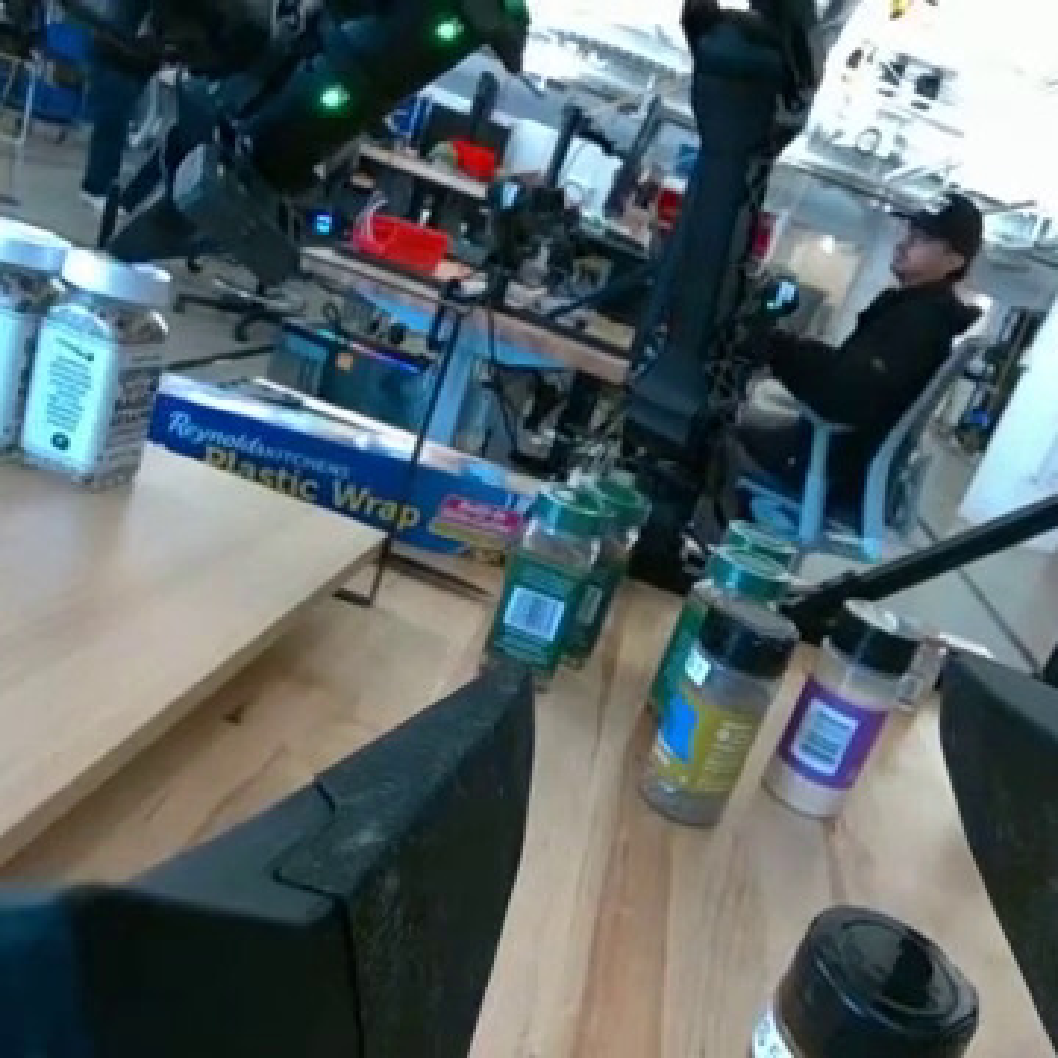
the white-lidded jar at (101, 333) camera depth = 16.9 in
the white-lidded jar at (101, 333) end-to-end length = 4.1 in
